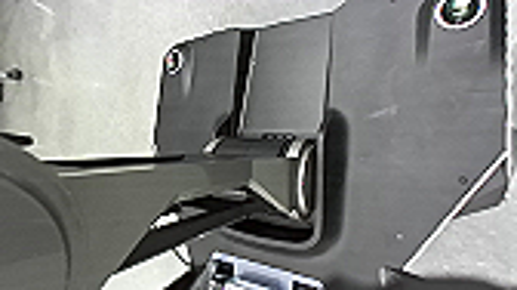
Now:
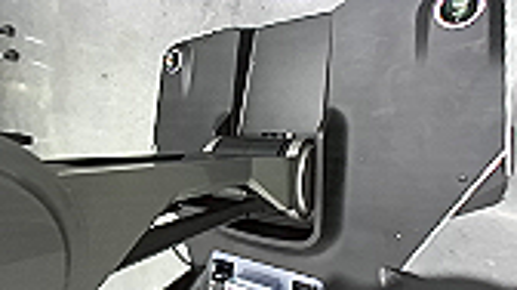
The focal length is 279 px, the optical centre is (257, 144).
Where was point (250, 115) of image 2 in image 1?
[250, 117]
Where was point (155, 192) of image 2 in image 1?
[154, 193]
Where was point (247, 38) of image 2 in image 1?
[247, 40]
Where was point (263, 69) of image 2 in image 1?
[263, 70]
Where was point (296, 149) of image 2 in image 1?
[297, 151]
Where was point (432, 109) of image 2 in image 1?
[433, 110]
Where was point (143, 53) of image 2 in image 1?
[143, 55]
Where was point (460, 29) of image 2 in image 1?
[462, 29]
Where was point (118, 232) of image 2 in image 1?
[117, 233]
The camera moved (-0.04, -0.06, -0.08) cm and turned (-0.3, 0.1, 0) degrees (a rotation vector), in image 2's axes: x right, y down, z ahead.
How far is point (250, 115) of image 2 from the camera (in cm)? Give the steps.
Match in image 1: (250, 117)
Lens distortion: small
Corrected for the turn = (250, 117) rotated by (0.3, -0.1, 0) degrees = (250, 116)
Disparity in y = 116 - 115 = 1 px, too small to triangulate
Depth by eye: about 57.0 cm
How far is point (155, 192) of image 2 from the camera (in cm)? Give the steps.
Match in image 1: (154, 193)
Lens distortion: small
Corrected for the turn = (154, 193) rotated by (0.3, -0.1, 0) degrees = (154, 192)
Disparity in x = 154 - 155 = -1 px, too small to triangulate
Depth by eye: about 21.0 cm
